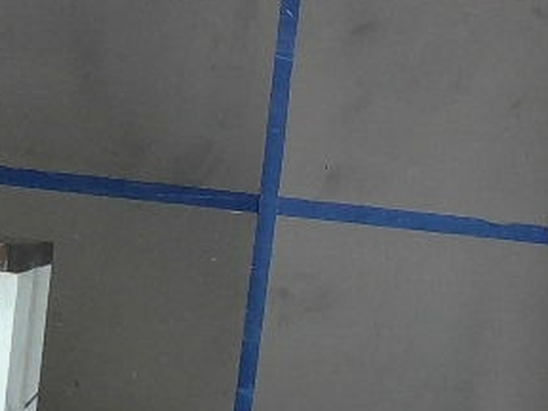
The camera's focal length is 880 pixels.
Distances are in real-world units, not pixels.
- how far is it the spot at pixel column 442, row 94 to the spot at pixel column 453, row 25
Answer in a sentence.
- As the crow flies, the spot at pixel column 442, row 94 to the spot at pixel column 453, row 25 is 3.5 cm.
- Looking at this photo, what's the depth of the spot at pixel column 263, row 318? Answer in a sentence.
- In camera coordinates, the spot at pixel column 263, row 318 has a depth of 47.7 cm.
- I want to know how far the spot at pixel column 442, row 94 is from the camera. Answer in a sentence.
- The photo places the spot at pixel column 442, row 94 at a depth of 47.7 cm.
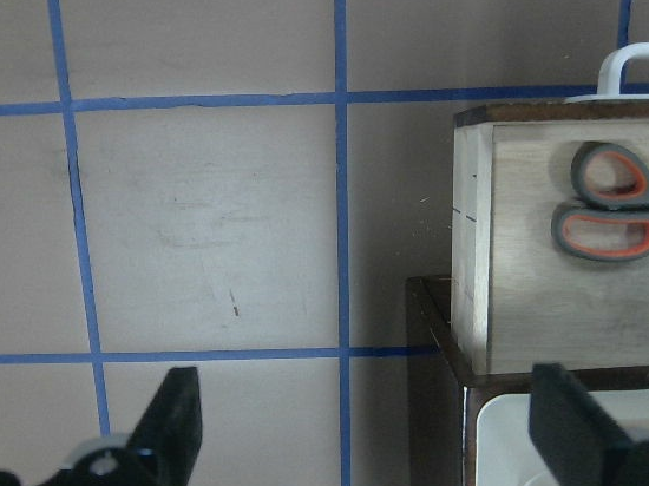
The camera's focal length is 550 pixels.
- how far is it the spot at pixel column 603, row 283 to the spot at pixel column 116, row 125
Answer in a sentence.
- As the crow flies, the spot at pixel column 603, row 283 to the spot at pixel column 116, row 125 is 41.1 cm.
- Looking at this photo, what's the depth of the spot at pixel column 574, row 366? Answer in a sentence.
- In camera coordinates, the spot at pixel column 574, row 366 has a depth of 38.9 cm.
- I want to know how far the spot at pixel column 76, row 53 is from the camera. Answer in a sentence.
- The photo places the spot at pixel column 76, row 53 at a depth of 47.0 cm.
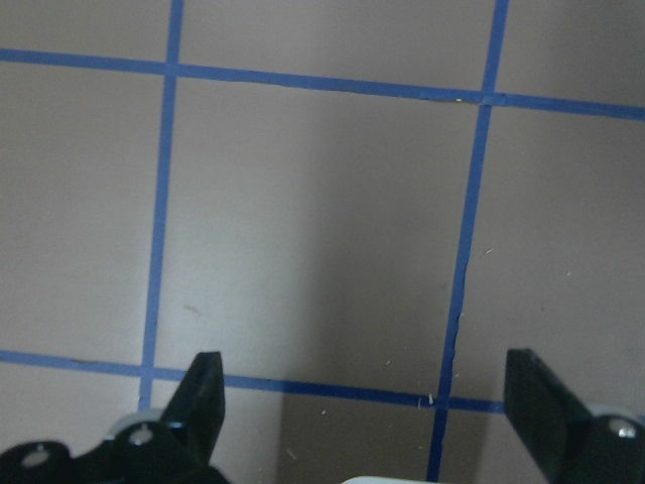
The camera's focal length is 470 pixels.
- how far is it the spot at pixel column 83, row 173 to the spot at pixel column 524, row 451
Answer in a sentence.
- As the crow flies, the spot at pixel column 83, row 173 to the spot at pixel column 524, row 451 is 41.7 cm.
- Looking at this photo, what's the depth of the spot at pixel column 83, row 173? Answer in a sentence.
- In camera coordinates, the spot at pixel column 83, row 173 has a depth of 37.2 cm.
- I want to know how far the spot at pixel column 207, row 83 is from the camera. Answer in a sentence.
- The photo places the spot at pixel column 207, row 83 at a depth of 36.4 cm.
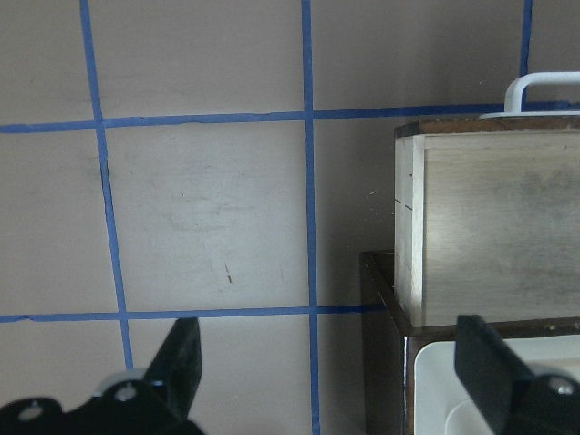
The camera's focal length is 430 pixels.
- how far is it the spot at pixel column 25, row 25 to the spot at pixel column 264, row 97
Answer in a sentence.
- As the crow flies, the spot at pixel column 25, row 25 to the spot at pixel column 264, row 97 is 27.1 cm.
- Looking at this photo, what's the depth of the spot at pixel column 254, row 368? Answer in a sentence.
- In camera coordinates, the spot at pixel column 254, row 368 has a depth of 54.9 cm.
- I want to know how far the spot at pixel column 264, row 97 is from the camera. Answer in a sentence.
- The photo places the spot at pixel column 264, row 97 at a depth of 48.0 cm.
